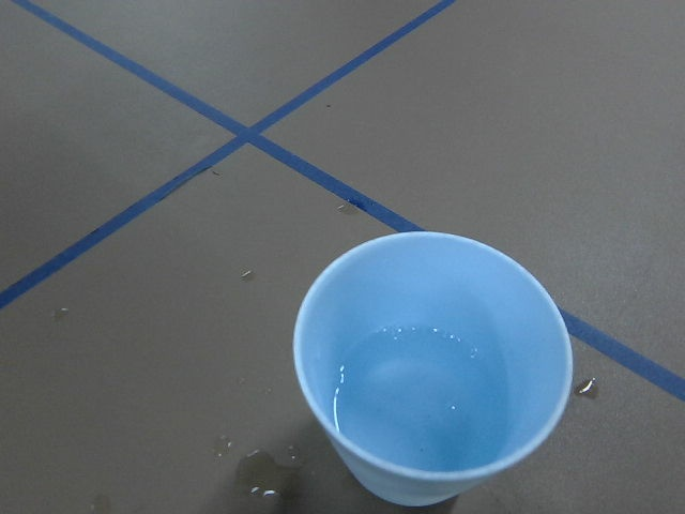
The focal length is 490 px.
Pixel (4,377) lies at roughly 22.6cm from the camera.
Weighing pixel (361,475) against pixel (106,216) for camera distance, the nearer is pixel (361,475).
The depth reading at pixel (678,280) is 24.6cm.
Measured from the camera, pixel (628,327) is 23.1cm away.
